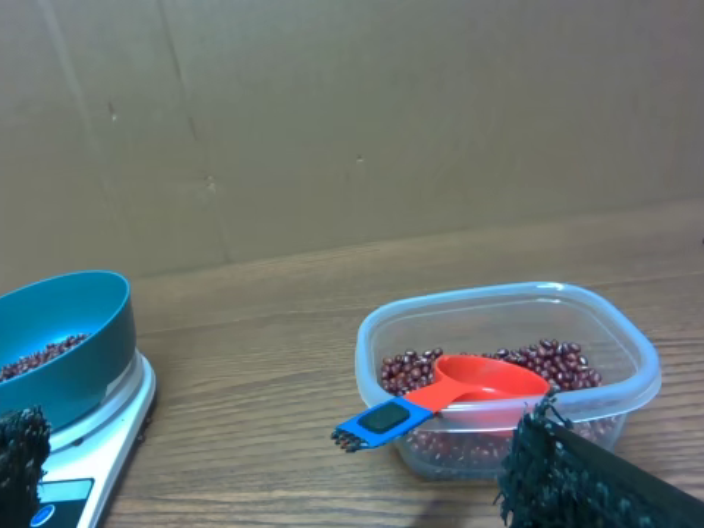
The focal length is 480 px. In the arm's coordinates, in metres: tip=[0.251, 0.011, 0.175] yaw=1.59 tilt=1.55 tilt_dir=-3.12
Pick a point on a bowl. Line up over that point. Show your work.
Bowl: at (75, 302)
Going straight down, the gripper lands: below the picture
Gap right in the picture ≈ -0.220 m
Gap up in the picture ≈ 0.314 m
Picture right, in the arm's axes = (cos(yaw), sin(yaw)) = (cos(1.59), sin(1.59)) = (-0.019, 1.000)
Picture up, in the arm's axes = (-sin(yaw), cos(yaw)) = (-1.000, -0.019)
Move = gap right × picture right + gap up × picture up = -0.220 × (-0.019, 1.000) + 0.314 × (-1.000, -0.019) = (-0.310, -0.226) m
New position = tip + move = (0.251, 0.011) + (-0.310, -0.226) = (-0.059, -0.215) m
Distance to move = √((-0.310)² + (-0.226)²) = 0.384 m
Lined up to begin with (within 0.02 m)? 0.384 ≥ 0.02, so no
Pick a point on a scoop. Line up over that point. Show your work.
Scoop: at (477, 379)
Going straight down, the gripper lands: below the picture
Gap right in the picture ≈ 0.092 m
Gap up in the picture ≈ 0.154 m
Picture right, in the arm's axes = (cos(yaw), sin(yaw)) = (cos(1.59), sin(1.59)) = (-0.019, 1.000)
Picture up, in the arm's axes = (-sin(yaw), cos(yaw)) = (-1.000, -0.019)
Move = gap right × picture right + gap up × picture up = 0.092 × (-0.019, 1.000) + 0.154 × (-1.000, -0.019) = (-0.156, 0.089) m
New position = tip + move = (0.251, 0.011) + (-0.156, 0.089) = (0.095, 0.100) m
Distance to move = √((-0.156)² + 0.089²) = 0.180 m
Lined up to begin with (within 0.02 m)? 0.180 ≥ 0.02, so no
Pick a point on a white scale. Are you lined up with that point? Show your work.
White scale: at (91, 446)
Going straight down, the gripper lands: below the picture
Gap right in the picture ≈ -0.176 m
Gap up in the picture ≈ 0.184 m
Picture right, in the arm's axes = (cos(yaw), sin(yaw)) = (cos(1.59), sin(1.59)) = (-0.019, 1.000)
Picture up, in the arm's axes = (-sin(yaw), cos(yaw)) = (-1.000, -0.019)
Move = gap right × picture right + gap up × picture up = -0.176 × (-0.019, 1.000) + 0.184 × (-1.000, -0.019) = (-0.181, -0.179) m
New position = tip + move = (0.251, 0.011) + (-0.181, -0.179) = (0.070, -0.168) m
Distance to move = √((-0.181)² + (-0.179)²) = 0.255 m
Lined up (within 0.02 m)? 0.255 ≥ 0.02, so no
